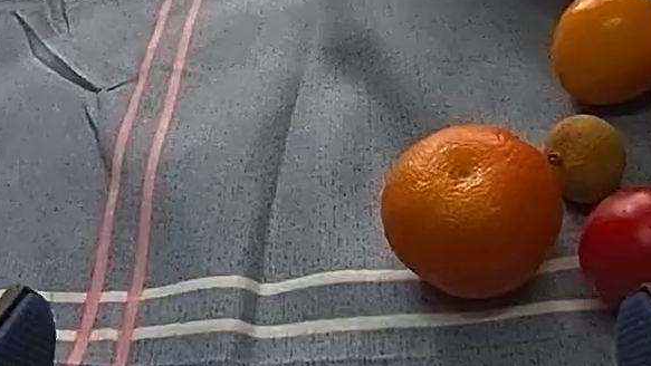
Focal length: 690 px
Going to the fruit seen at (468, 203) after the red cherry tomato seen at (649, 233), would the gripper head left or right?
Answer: Left
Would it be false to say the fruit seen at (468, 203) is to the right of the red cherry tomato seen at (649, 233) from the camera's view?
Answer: Yes
